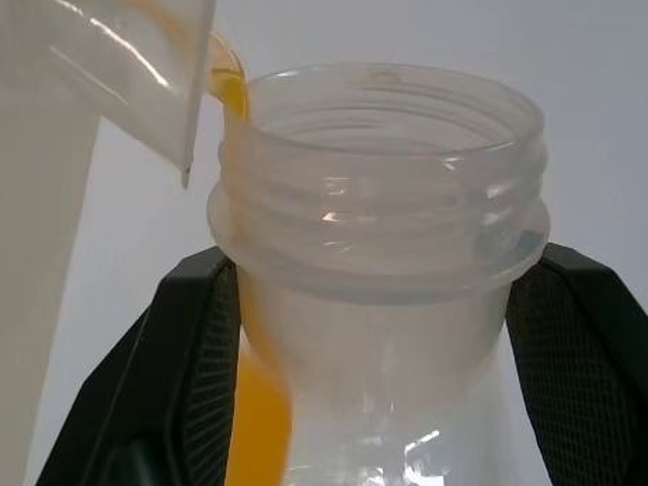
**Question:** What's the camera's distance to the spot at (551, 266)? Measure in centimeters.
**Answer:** Estimated at 8 cm.

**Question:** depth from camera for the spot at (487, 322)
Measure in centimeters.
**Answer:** 9 cm, roughly.

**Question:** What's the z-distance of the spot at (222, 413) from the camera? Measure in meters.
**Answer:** 0.08 m or so.

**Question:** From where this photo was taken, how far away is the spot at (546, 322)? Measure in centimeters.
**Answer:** Around 8 cm.

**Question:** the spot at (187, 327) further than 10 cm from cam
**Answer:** Nope.

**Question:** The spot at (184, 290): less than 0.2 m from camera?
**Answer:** Yep.

